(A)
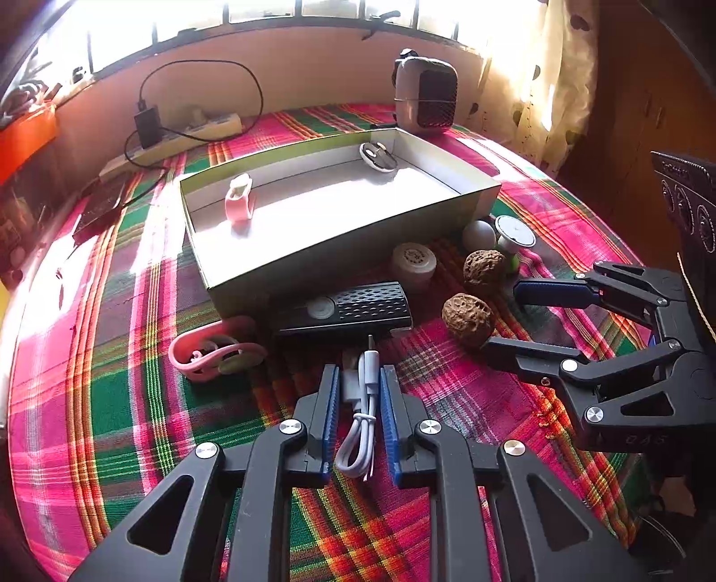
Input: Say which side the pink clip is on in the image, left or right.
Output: left
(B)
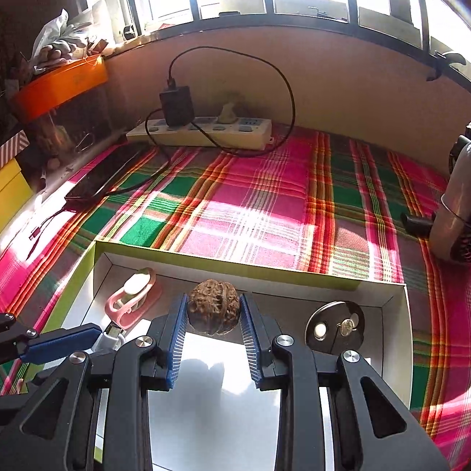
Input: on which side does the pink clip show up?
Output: left
